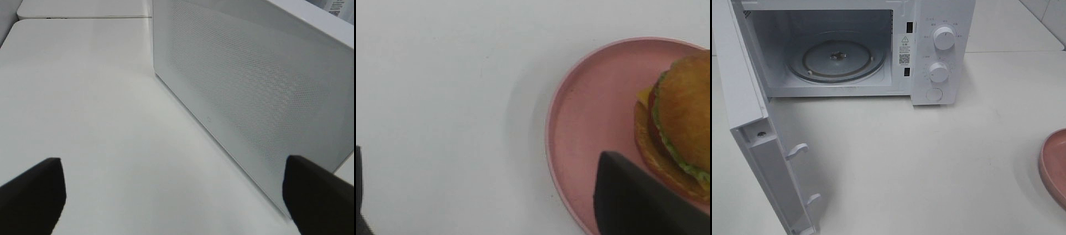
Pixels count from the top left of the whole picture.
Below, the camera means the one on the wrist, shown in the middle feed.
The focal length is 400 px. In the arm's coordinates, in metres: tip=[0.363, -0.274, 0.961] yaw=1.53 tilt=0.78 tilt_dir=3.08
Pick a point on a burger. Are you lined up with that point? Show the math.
Burger: at (695, 124)
Spot straight below the gripper: (470, 220)
Gap right in the picture ~ 0.151 m
Gap up in the picture ~ 0.058 m
Picture right, in the arm's axes = (cos(yaw), sin(yaw)) = (cos(1.53), sin(1.53)) = (0.041, 0.999)
Picture up, in the arm's axes = (-sin(yaw), cos(yaw)) = (-0.999, 0.041)
Move = gap right * picture right + gap up * picture up = 0.151 * (0.041, 0.999) + 0.058 * (-0.999, 0.041) = (-0.052, 0.153) m
Target = tip + move = (0.363, -0.274) + (-0.052, 0.153) = (0.311, -0.121) m
Length of the move = sqrt((-0.052)**2 + 0.153**2) = 0.162 m
Lined up (within 0.02 m)? 0.162 >= 0.02, so no
